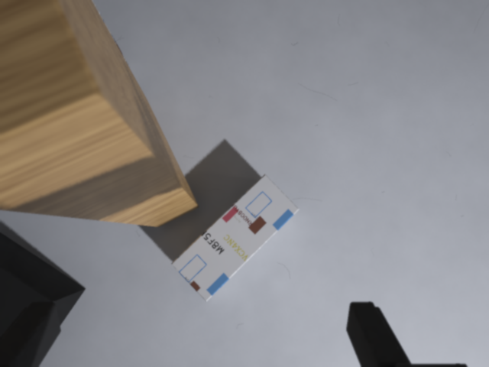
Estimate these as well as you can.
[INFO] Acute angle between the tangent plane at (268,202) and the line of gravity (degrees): 90 deg
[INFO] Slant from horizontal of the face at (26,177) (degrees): 90 deg
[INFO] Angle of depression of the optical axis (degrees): 81 deg
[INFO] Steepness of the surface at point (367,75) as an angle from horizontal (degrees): 0 deg
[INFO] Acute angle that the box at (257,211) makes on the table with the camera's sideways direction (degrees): 44 deg
